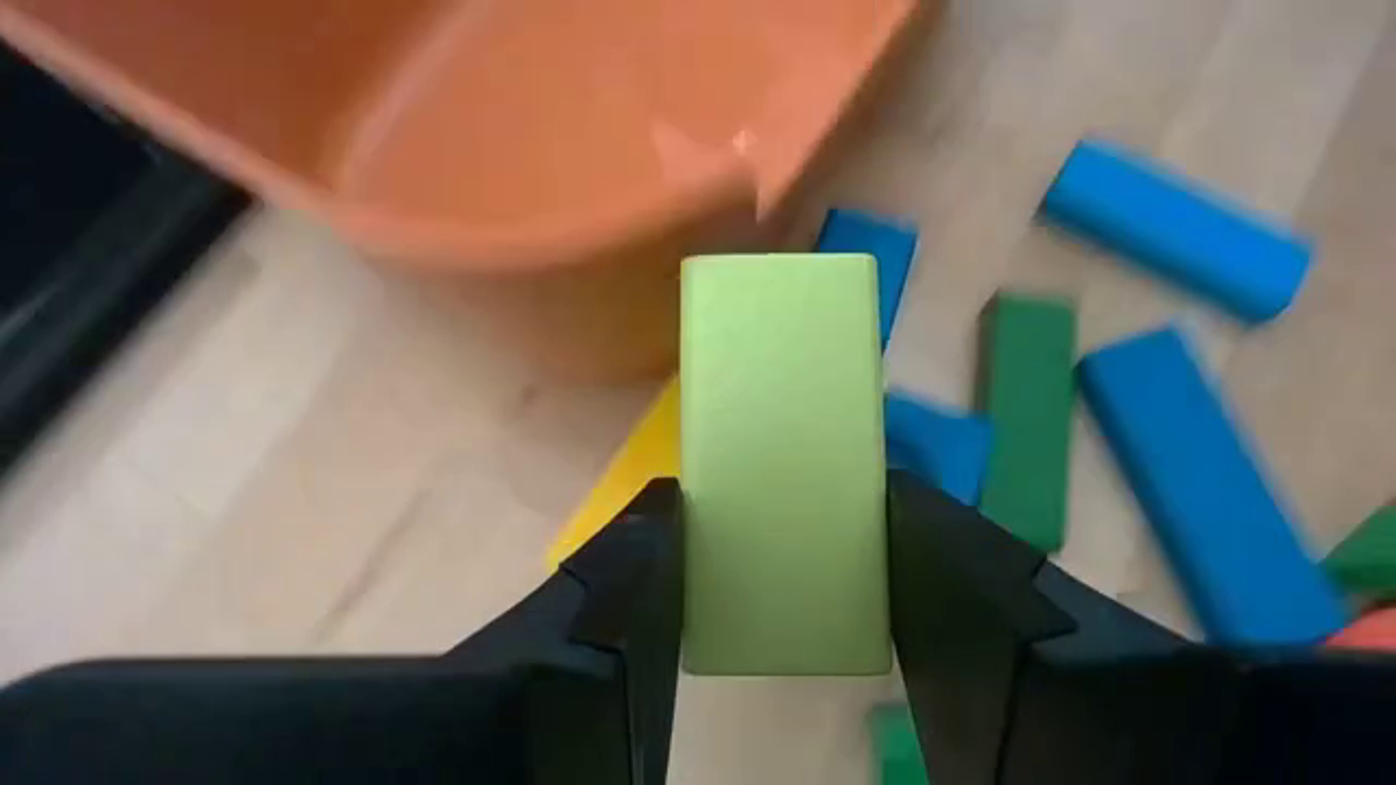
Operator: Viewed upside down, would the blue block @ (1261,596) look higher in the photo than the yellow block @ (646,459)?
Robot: yes
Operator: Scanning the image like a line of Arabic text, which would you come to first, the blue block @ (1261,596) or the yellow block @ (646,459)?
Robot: the blue block
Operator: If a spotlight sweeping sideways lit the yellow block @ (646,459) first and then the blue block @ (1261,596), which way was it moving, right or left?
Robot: right
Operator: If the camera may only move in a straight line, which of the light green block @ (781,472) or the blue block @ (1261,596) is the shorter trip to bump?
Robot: the light green block
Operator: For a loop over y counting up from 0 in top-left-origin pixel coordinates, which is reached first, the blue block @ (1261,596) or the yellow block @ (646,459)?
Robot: the yellow block
